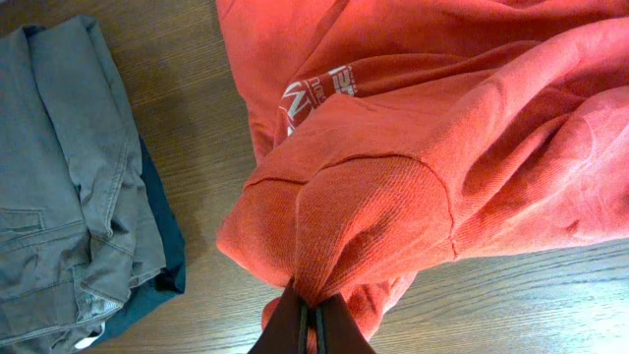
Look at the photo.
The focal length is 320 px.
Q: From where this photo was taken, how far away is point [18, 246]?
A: 28.4 cm
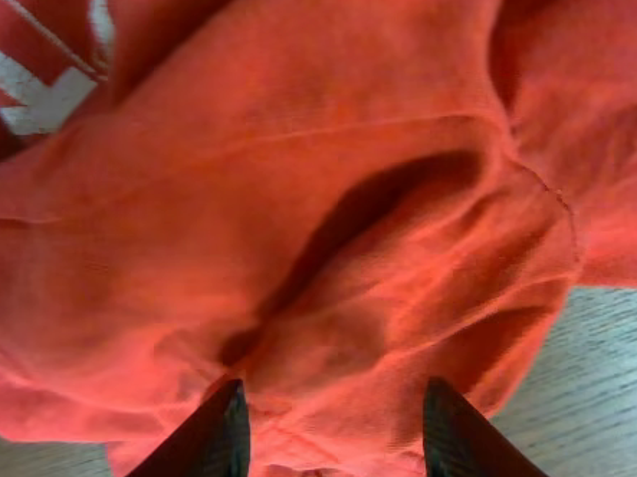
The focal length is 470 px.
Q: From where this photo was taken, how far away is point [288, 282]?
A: 13.2 cm
